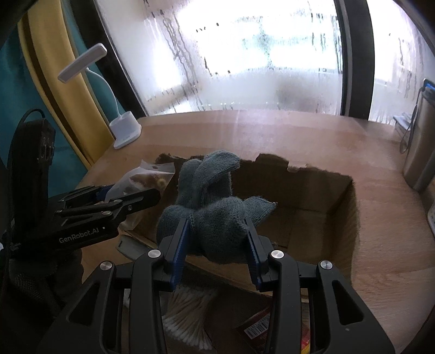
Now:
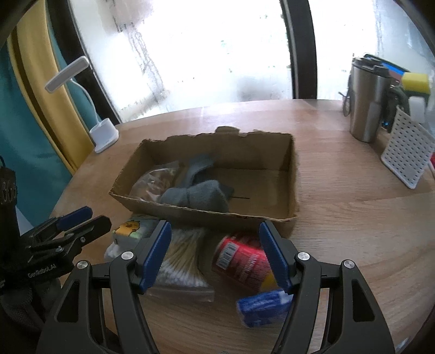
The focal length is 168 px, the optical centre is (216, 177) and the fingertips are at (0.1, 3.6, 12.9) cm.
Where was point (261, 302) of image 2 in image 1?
out of view
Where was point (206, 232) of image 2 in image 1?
[220, 294]
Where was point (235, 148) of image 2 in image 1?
[279, 182]
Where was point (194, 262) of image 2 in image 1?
[201, 324]
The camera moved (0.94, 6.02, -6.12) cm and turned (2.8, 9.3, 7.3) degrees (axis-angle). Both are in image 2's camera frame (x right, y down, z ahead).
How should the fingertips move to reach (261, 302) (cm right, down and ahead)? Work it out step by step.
Same point in image 1: out of view, so can't triangulate
Estimated depth: about 10.4 cm
Right of the camera: about 3.6 cm
Down from the camera: about 9.9 cm
Offset = (right, down, depth) - fingertips = (3.6, 9.9, 10.4) - (0.1, 3.6, 12.9) = (3.5, 6.3, -2.5) cm
Between the fingers? no
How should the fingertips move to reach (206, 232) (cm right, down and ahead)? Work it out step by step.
Same point in image 1: (220, 294)
Lens distortion: too large to triangulate
Estimated depth: about 19.8 cm
Right of the camera = (x - centre x) * depth / focal length = (206 - 216) * 19.8 / 168 = -1.2 cm
Down from the camera = (y - centre y) * depth / focal length = (232 - 177) * 19.8 / 168 = 6.5 cm
Offset = (right, down, depth) - fingertips = (-1.2, 6.5, 19.8) - (0.1, 3.6, 12.9) = (-1.3, 2.9, 6.9) cm
Between the fingers? no
